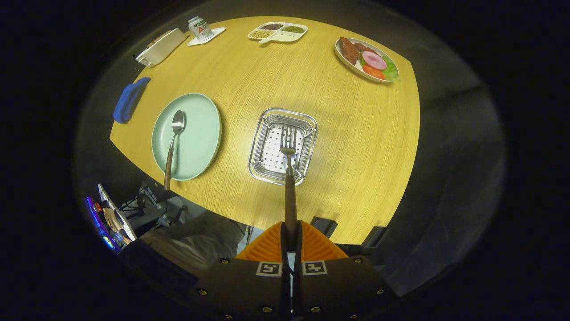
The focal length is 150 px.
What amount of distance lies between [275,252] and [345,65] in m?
0.448

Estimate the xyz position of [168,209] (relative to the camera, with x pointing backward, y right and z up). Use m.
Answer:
(-1.053, -1.236, -0.511)

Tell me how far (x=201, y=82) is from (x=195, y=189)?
0.312 meters

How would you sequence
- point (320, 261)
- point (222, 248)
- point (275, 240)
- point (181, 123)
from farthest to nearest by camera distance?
point (222, 248) > point (181, 123) > point (275, 240) > point (320, 261)

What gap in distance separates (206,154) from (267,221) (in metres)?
0.213

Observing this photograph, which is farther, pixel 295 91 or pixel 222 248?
pixel 222 248

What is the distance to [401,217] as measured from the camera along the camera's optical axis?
299mm

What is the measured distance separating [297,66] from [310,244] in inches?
15.20

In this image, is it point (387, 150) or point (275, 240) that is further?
point (387, 150)

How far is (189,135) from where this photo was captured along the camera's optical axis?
0.896 ft

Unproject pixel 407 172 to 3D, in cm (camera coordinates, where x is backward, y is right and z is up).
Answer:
(-28.8, 30.8, -1.8)

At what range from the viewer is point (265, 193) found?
0.955 ft

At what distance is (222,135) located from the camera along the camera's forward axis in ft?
0.917

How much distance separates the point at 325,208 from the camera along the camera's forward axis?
290 millimetres

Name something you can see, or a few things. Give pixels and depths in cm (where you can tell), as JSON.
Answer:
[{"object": "wire cutlery holder", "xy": [258, 156]}, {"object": "white box", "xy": [161, 47]}, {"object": "blue cloth", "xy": [129, 100]}, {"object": "desk", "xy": [356, 133], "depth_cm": 28.2}, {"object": "fork", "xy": [289, 178], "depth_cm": 18.7}, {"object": "spoon", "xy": [173, 143], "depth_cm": 25.6}]

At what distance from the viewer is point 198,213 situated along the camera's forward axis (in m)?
1.080

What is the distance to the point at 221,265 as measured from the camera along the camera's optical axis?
0.060m

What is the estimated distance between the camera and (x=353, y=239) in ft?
0.974
